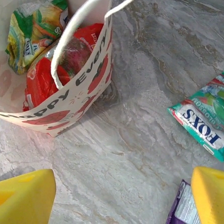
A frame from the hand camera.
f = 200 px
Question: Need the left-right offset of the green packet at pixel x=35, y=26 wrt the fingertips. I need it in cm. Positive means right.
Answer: -13.3

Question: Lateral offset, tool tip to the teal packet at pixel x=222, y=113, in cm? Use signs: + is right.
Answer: +18.4

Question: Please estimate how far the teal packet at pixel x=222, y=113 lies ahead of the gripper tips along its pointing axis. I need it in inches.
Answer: 9.7

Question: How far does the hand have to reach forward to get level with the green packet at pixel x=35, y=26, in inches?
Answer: 10.0

